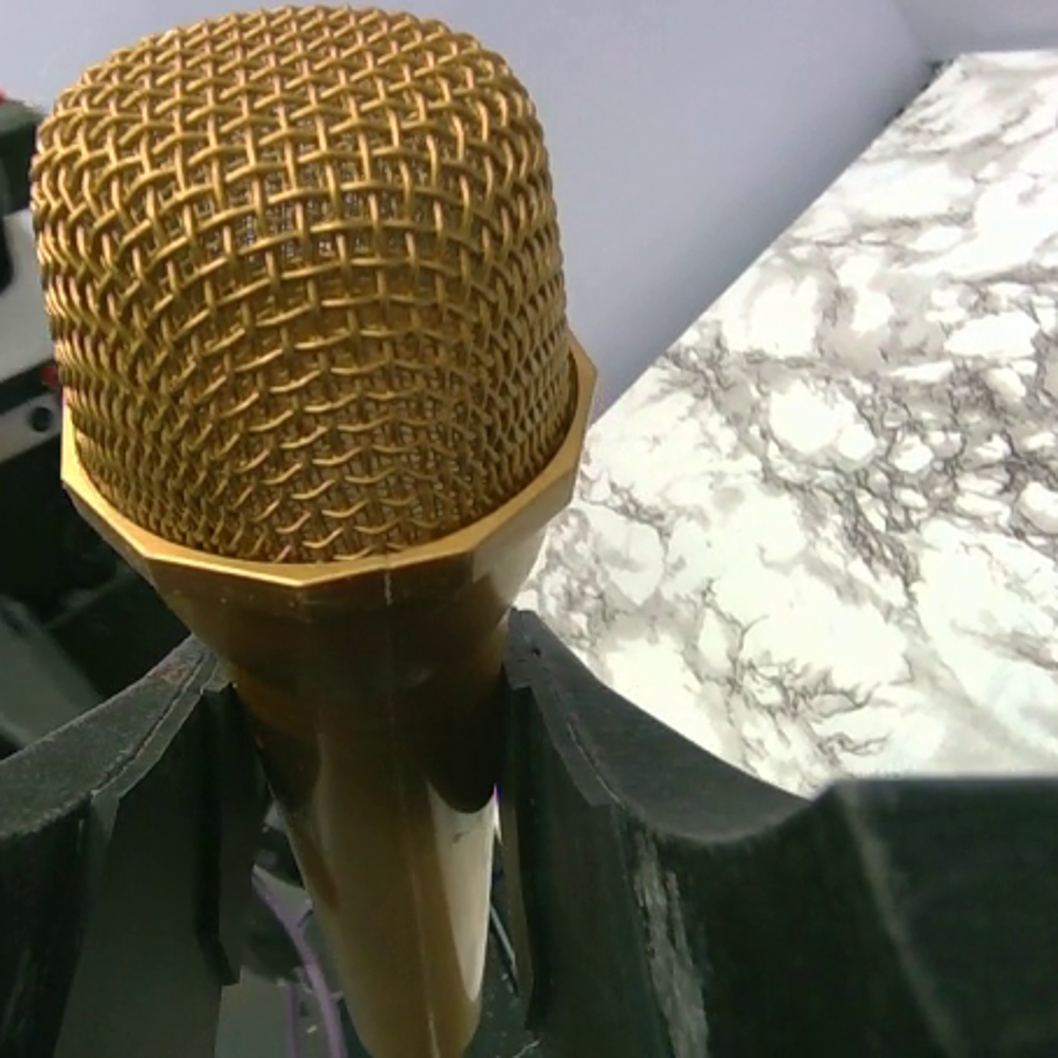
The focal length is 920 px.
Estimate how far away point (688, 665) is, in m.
0.585
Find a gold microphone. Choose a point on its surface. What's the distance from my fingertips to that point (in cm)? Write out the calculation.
Where the fingertips would meet: pixel (383, 625), depth ≈ 14.9 cm
Gold microphone: pixel (329, 381), depth ≈ 7.5 cm
Ahead = object depth − fingertip depth = 7.5 − 14.9 = -7.4 cm
Right of the fingertips ≈ -0.1 cm
Down from the fingertips ≈ -3.0 cm
Total distance = √(ahead² + right² + down²) = √((-7.4)² + (-0.1)² + (-3.0)²) = 8.0 cm
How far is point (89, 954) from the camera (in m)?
0.064
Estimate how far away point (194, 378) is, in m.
0.075
